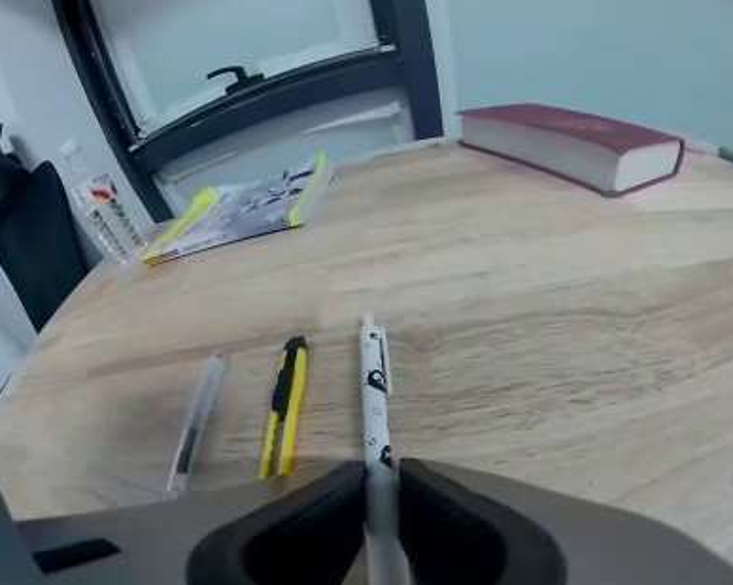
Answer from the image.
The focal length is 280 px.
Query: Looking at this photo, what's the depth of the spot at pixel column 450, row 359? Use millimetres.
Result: 137 millimetres
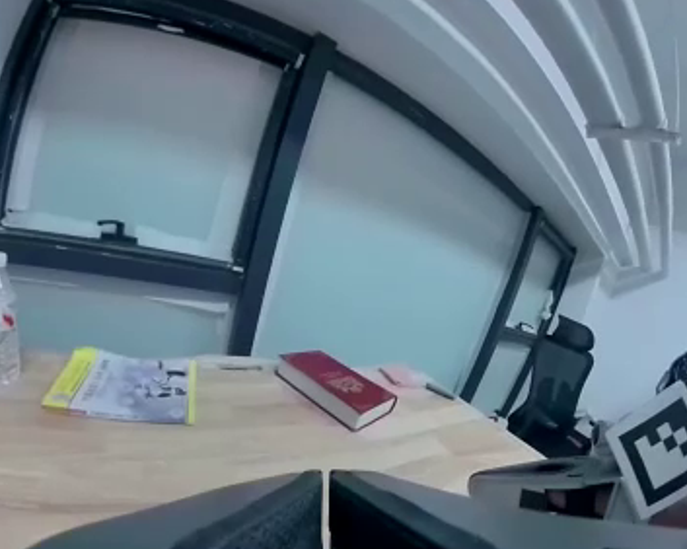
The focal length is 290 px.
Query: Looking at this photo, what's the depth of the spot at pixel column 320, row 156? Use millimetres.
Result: 1143 millimetres
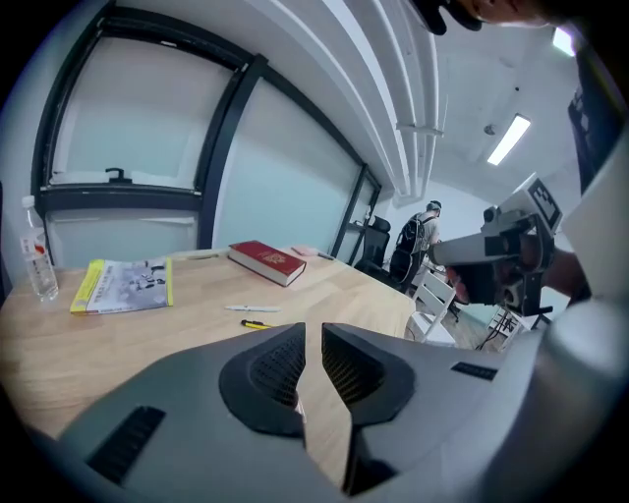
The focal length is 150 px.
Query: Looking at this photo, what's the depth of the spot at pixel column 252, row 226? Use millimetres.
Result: 1062 millimetres
